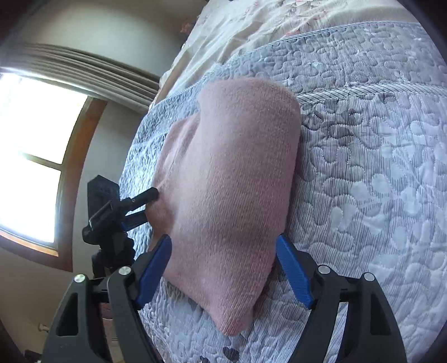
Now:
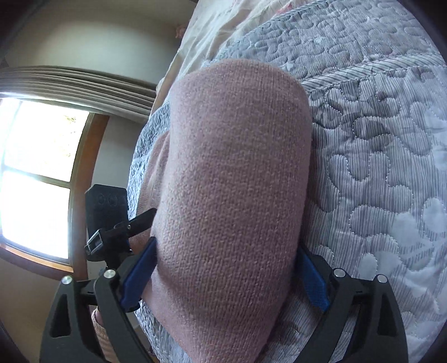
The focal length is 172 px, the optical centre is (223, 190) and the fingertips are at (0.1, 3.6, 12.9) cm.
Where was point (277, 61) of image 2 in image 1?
[280, 76]
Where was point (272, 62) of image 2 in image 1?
[277, 77]
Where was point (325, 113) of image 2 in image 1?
[311, 120]
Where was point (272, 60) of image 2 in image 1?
[277, 74]
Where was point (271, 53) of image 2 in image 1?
[277, 68]
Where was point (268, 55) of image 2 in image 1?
[275, 70]
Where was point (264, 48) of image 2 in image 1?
[271, 63]
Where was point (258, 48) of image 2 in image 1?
[266, 62]
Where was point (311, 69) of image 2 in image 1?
[305, 87]
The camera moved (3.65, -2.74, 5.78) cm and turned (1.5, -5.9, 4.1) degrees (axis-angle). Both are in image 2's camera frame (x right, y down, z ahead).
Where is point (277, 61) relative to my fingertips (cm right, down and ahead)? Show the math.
Same point in image 1: (280, 76)
Lens distortion: noticeable, but triangulation still works here
With the camera's turn undone = (280, 76) rotated by (-1.5, 5.9, -4.1) degrees = (291, 74)
Shift in x = 291 - 277 = 14 px
Pixels from centre = 291 - 223 = 68 px
Depth = (focal length · move right - pixels from centre · move ahead) / shift = (172 · 3.65 - 68 · 5.78) / 14 = (627.8 - 393.04) / 14 = 234.76 / 14 = 16.8 cm
Right of the camera ≈ 6.9 cm
Down from the camera ≈ -16.7 cm
From the fingertips = (right, down, depth) - fingertips = (6.9, -16.7, 16.8) - (0.1, 3.6, 12.9) = (6.8, -20.3, 3.9) cm
Would closing now pinch that exact spot? no
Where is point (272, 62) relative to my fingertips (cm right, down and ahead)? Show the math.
Same point in image 1: (277, 77)
Lens distortion: noticeable, but triangulation still works here
With the camera's turn undone = (277, 77) rotated by (-1.5, 5.9, -4.1) degrees = (288, 75)
Shift in x = 288 - 272 = 16 px
Pixels from centre = 288 - 223 = 65 px
Depth = (focal length · move right - pixels from centre · move ahead) / shift = (172 · 3.65 - 65 · 5.78) / 16 = (627.8 - 375.7) / 16 = 252.1 / 16 = 15.8 cm
Right of the camera ≈ 5.9 cm
Down from the camera ≈ -15.3 cm
From the fingertips = (right, down, depth) - fingertips = (5.9, -15.3, 15.8) - (0.1, 3.6, 12.9) = (5.8, -18.9, 2.9) cm
Would closing now pinch that exact spot? no
